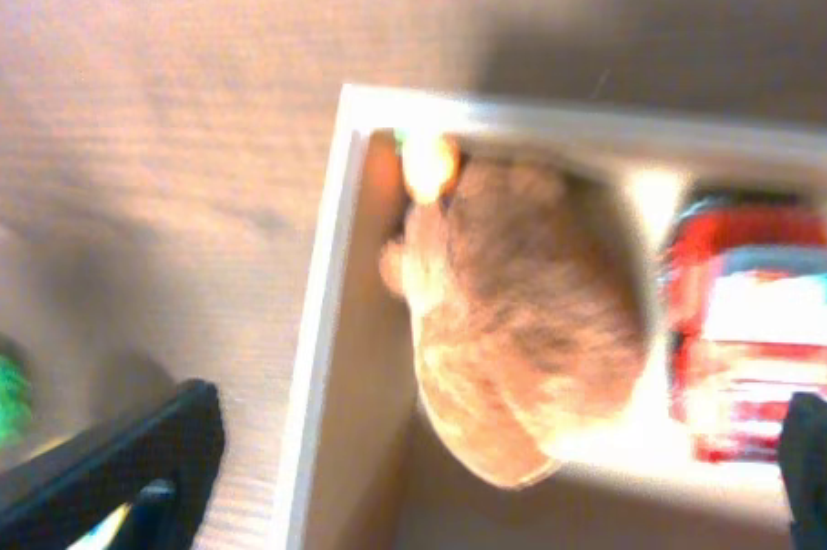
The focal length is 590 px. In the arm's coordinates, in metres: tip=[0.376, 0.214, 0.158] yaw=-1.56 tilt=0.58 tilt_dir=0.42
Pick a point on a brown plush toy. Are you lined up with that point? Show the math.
Brown plush toy: pixel (527, 328)
Where the gripper would land: (564, 363)
Error right in the picture ≈ -0.011 m
Error up in the picture ≈ 0.009 m
Picture right, in the arm's axes = (cos(yaw), sin(yaw)) = (cos(-1.56), sin(-1.56)) = (0.011, -1.000)
Picture up, in the arm's axes = (-sin(yaw), cos(yaw)) = (1.000, 0.011)
Move = error right · picture right + error up · picture up = -0.011 · (0.011, -1.000) + 0.009 · (1.000, 0.011) = (0.009, 0.011) m
Target = tip + move = (0.376, 0.214) + (0.009, 0.011) = (0.385, 0.225) m
Length of the move = √(0.009² + 0.011²) = 0.014 m
Lined up (within 0.02 m)? 0.014 < 0.02, so yes
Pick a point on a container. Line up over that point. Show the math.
Container: pixel (377, 492)
Where the gripper would land: (564, 363)
Error right in the picture ≈ -0.084 m
Error up in the picture ≈ -0.063 m
Picture right, in the arm's axes = (cos(yaw), sin(yaw)) = (cos(-1.56), sin(-1.56)) = (0.011, -1.000)
Picture up, in the arm's axes = (-sin(yaw), cos(yaw)) = (1.000, 0.011)
Move = error right · picture right + error up · picture up = -0.084 · (0.011, -1.000) + (-0.063) · (1.000, 0.011) = (-0.064, 0.083) m
Target = tip + move = (0.376, 0.214) + (-0.064, 0.083) = (0.312, 0.297) m
Length of the move = √((-0.064)² + 0.083²) = 0.105 m
Lined up before the move (within 0.02 m)? 0.105 ≥ 0.02, so no
